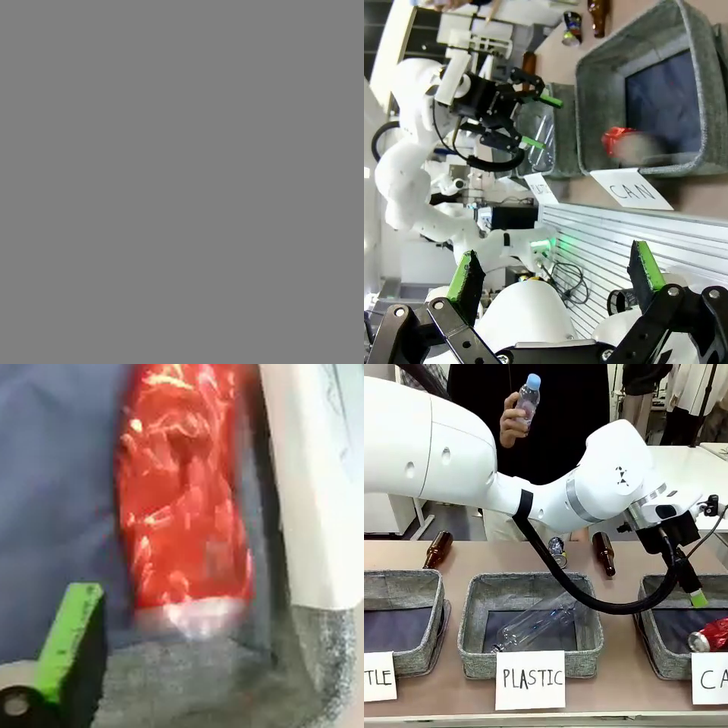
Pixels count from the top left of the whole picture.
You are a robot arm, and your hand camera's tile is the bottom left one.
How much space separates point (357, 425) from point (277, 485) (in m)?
0.246

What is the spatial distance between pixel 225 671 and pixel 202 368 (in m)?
0.144

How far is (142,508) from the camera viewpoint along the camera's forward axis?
281 millimetres

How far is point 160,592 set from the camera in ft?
0.884

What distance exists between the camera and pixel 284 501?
0.927ft

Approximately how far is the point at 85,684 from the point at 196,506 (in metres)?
0.164

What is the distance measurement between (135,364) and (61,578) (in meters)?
0.111

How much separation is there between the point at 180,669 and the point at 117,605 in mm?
43

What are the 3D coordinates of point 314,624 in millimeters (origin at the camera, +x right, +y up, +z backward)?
(55, -34, -268)

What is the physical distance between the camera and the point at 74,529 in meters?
0.311

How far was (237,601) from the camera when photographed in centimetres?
27.8

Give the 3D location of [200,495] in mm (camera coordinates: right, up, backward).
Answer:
(8, 22, -280)

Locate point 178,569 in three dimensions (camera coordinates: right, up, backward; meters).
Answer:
(-0.002, -0.010, -0.272)

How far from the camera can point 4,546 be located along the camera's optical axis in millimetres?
303

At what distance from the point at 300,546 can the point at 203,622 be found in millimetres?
52

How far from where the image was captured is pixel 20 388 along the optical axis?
310 millimetres

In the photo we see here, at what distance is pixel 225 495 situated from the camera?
28.5 centimetres

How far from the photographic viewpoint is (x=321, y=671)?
0.870ft
